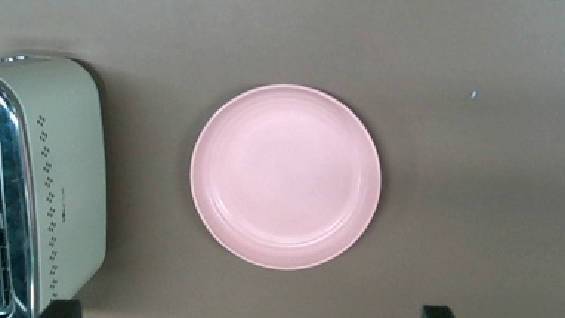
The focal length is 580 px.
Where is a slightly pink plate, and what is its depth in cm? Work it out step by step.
Location: (286, 161)
Edges: (191, 176), (380, 176)
Apparent span = 380 - 191 = 189 px
Physical span ≈ 20.0 cm
Distance = focal length · physical span / apparent span = 580 · 20.0 / 189 = 61.4 cm
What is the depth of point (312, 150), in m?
0.61
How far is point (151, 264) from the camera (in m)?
0.65
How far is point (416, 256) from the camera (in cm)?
62.3
